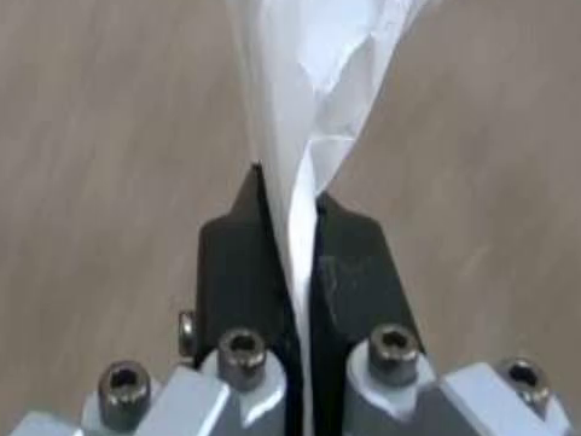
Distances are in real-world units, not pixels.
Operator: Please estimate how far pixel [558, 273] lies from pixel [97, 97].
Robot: 39.3 cm
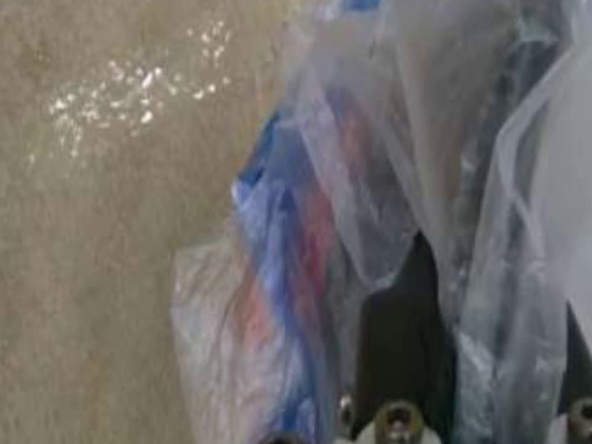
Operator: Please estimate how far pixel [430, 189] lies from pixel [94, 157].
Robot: 34.3 cm
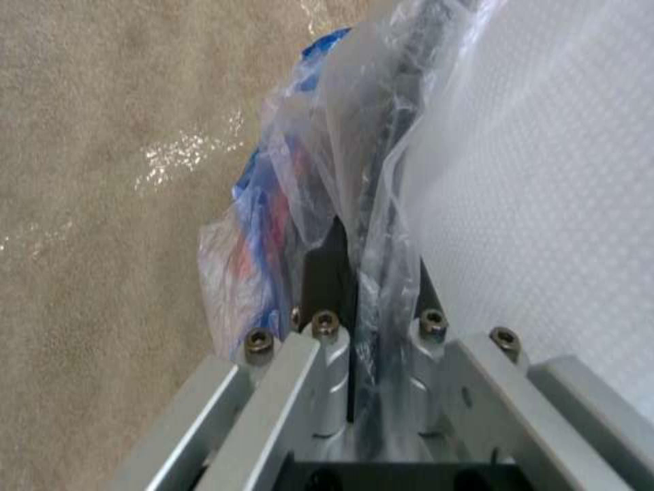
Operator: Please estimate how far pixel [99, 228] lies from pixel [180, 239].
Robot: 8.7 cm
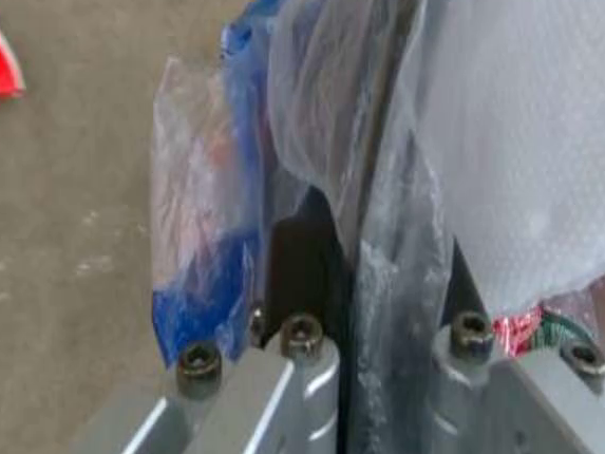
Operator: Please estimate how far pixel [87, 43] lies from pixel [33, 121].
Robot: 7.3 cm
